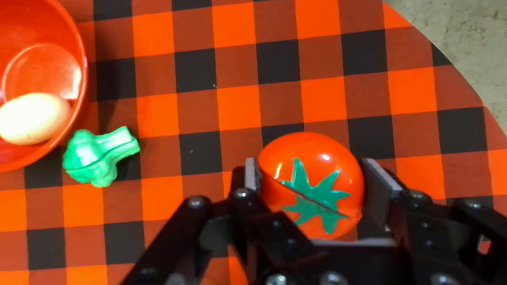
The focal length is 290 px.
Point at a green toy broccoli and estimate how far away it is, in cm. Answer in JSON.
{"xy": [99, 156], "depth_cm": 25.1}
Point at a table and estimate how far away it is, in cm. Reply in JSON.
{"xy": [237, 107], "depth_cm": 27.9}
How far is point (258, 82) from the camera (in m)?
0.28
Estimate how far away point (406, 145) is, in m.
0.26
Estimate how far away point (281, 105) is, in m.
0.28
